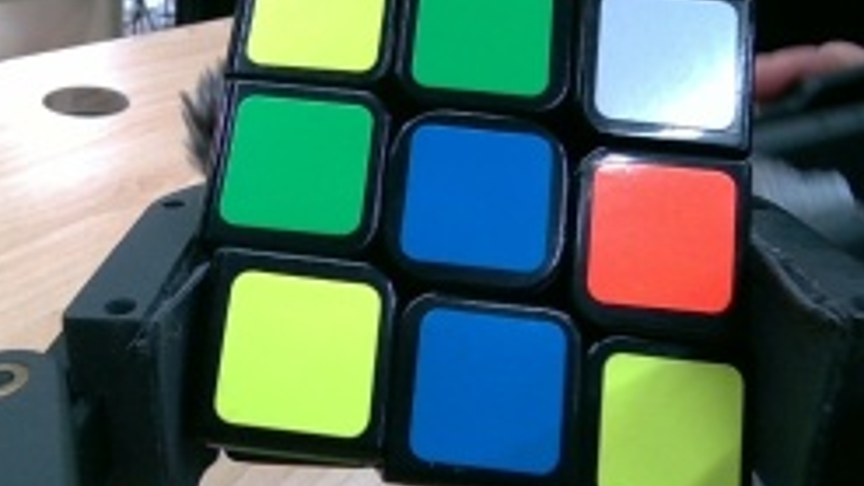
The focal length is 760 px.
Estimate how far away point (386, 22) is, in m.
0.096
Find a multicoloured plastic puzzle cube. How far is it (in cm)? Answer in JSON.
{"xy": [477, 215], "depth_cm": 9.1}
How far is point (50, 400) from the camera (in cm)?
6.8
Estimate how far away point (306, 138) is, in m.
0.093
